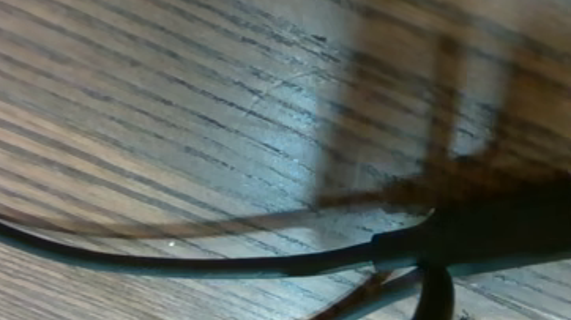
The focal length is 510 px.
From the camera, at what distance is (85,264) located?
5.36 inches

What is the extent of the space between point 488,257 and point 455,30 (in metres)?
0.04

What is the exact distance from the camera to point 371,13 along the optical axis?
0.07 metres

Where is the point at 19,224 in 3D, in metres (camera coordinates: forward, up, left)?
(0.137, -0.016, 0.064)

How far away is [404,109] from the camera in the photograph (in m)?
0.08

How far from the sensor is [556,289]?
92 millimetres

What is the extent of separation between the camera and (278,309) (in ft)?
0.41

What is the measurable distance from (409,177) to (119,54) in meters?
0.05

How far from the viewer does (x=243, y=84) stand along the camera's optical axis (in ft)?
0.28

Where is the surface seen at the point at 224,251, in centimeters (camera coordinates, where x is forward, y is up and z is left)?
(11.8, -2.0, 1.3)

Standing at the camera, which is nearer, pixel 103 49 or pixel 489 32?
pixel 489 32

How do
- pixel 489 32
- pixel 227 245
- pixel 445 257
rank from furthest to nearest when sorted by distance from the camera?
pixel 227 245 → pixel 445 257 → pixel 489 32

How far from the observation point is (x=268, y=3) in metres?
0.07

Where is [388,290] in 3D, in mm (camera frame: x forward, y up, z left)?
(107, -28, -22)

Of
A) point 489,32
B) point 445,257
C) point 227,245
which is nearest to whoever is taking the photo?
point 489,32

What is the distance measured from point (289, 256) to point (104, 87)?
0.160 feet

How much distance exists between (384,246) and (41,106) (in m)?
0.07

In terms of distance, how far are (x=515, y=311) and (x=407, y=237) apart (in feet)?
0.10

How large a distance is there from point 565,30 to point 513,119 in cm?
1.5

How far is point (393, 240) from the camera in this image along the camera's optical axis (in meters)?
0.10

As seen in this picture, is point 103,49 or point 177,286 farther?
point 177,286

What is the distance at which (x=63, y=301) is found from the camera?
157mm

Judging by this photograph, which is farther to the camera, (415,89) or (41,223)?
(41,223)
